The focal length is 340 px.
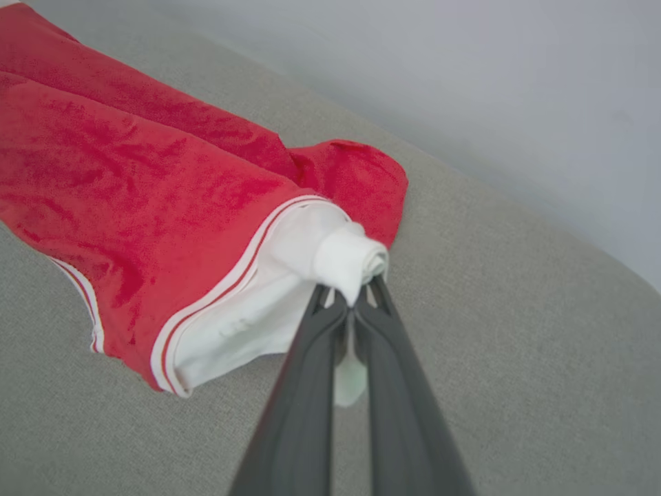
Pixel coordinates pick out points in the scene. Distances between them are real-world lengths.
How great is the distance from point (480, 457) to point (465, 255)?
194 mm

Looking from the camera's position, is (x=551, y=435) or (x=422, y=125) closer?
(x=551, y=435)

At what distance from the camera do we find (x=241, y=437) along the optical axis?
28.1 cm

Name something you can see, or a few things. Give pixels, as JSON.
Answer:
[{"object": "garment", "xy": [112, 172]}]

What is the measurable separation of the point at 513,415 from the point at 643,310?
0.747 feet

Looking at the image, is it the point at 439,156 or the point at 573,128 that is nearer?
the point at 573,128

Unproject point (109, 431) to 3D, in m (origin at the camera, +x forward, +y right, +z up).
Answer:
(0.282, -0.185, -0.154)

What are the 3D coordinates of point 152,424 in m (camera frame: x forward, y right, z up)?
(0.283, -0.149, -0.148)

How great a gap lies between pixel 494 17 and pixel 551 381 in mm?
423

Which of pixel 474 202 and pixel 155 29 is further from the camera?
pixel 155 29

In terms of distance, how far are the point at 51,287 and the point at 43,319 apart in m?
0.029

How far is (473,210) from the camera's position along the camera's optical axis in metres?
0.395

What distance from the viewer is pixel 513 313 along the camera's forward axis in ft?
1.120

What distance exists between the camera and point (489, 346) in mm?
324

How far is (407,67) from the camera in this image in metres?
0.509

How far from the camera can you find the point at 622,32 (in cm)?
32.9

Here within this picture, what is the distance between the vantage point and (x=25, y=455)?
0.279 m

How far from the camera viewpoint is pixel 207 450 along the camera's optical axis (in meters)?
0.278
